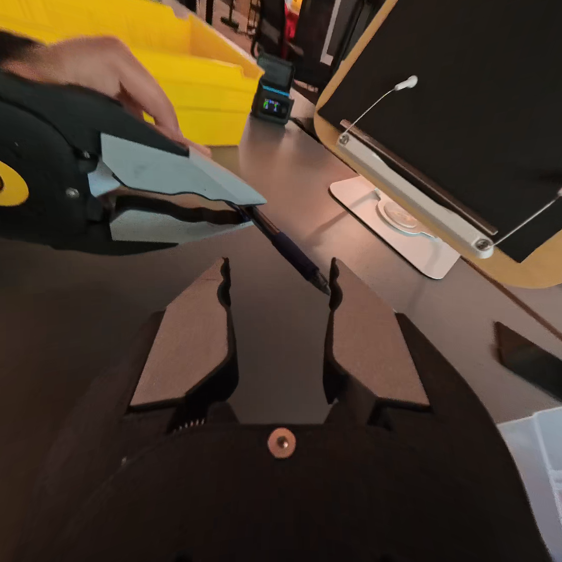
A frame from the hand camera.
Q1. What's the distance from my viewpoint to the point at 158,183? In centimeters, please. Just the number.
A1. 13.8

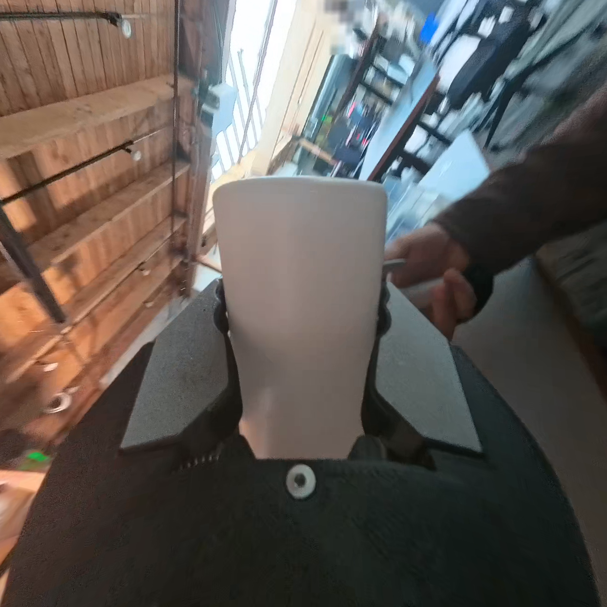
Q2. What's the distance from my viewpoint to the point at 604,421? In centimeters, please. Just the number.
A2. 16.7

